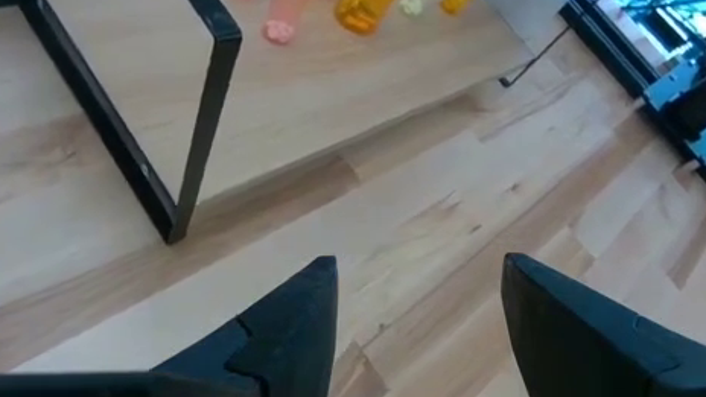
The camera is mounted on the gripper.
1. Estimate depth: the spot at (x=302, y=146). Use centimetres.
33.0 centimetres from the camera.
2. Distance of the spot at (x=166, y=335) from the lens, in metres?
0.285 metres or so.
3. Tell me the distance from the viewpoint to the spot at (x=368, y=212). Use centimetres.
Maybe 38.4 centimetres.
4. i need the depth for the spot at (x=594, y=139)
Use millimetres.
570 millimetres, roughly.
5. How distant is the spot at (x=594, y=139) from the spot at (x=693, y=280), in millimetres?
Estimated: 188 millimetres.
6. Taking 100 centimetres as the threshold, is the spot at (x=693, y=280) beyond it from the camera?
Nope
